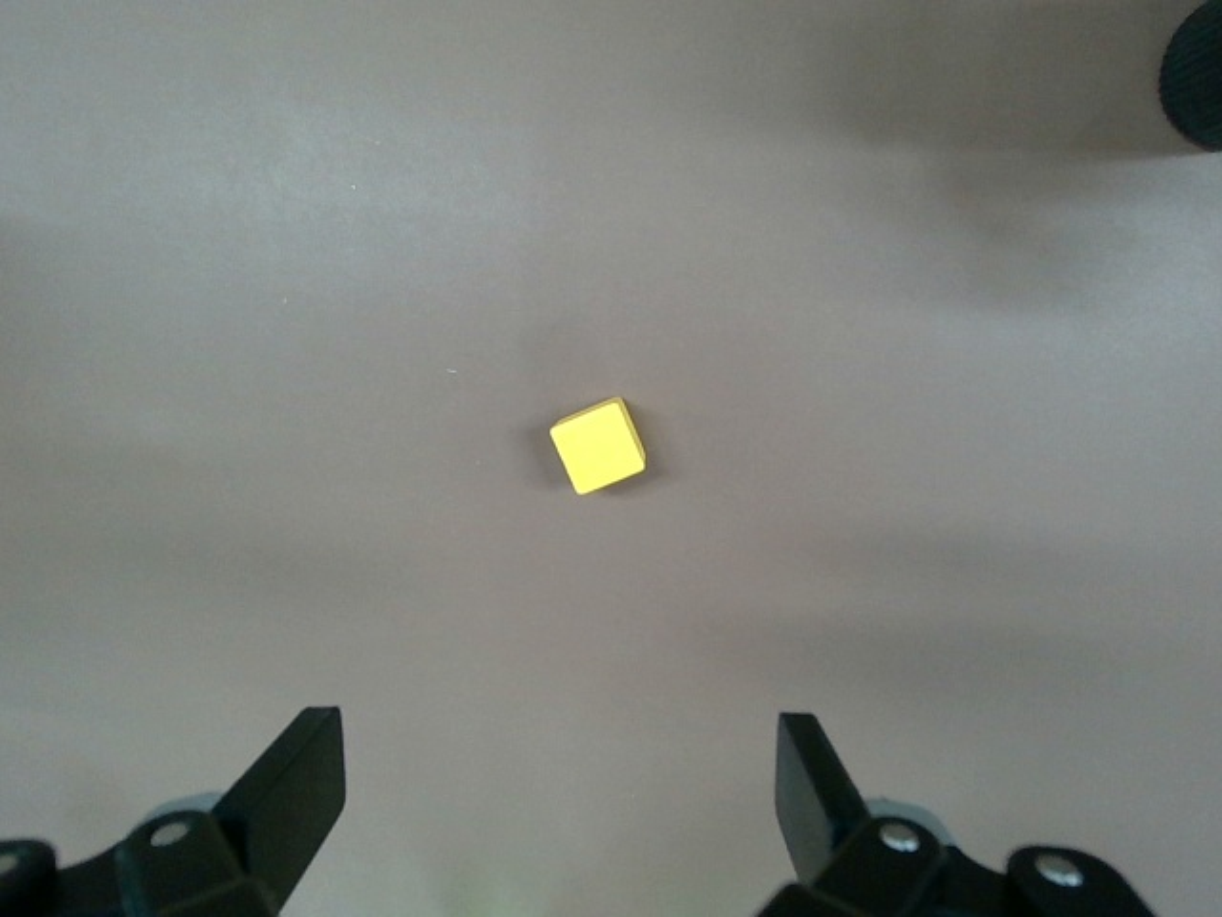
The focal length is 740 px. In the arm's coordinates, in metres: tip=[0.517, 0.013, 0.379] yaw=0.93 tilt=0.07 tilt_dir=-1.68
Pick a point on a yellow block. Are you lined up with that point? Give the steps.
Yellow block: pixel (596, 440)
Where the gripper would land: (625, 474)
Offset right in the image ≈ -0.020 m
Offset up in the image ≈ 0.023 m
Image right, in the arm's axes = (cos(yaw), sin(yaw)) = (cos(0.93), sin(0.93)) = (0.598, 0.802)
Image up, in the arm's axes = (-sin(yaw), cos(yaw)) = (-0.802, 0.598)
Move = offset right × image right + offset up × image up = -0.020 × (0.598, 0.802) + 0.023 × (-0.802, 0.598) = (-0.030, -0.002) m
New position = tip + move = (0.517, 0.013) + (-0.030, -0.002) = (0.487, 0.011) m
Length of the move = √((-0.030)² + (-0.002)²) = 0.030 m
Lined up (within 0.02 m)? 0.030 ≥ 0.02, so no
